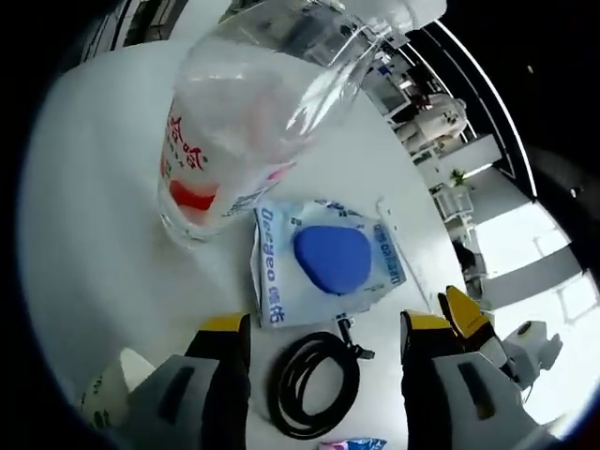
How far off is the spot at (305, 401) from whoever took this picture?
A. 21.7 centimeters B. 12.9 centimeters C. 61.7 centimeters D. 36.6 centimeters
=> B
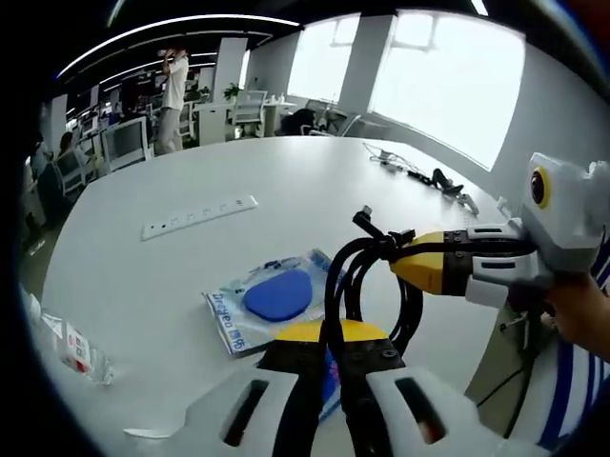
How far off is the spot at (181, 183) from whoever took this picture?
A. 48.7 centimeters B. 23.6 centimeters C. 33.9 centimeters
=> A
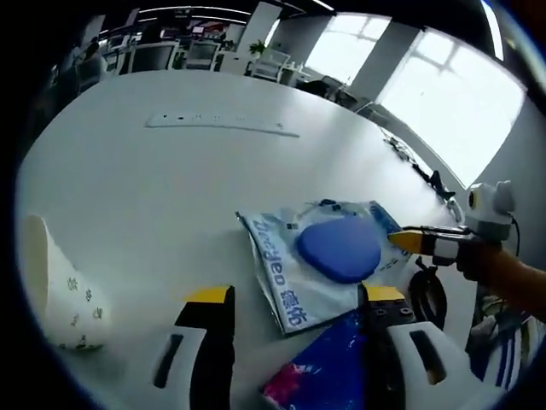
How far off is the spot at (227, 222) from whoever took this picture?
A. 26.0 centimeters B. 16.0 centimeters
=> B
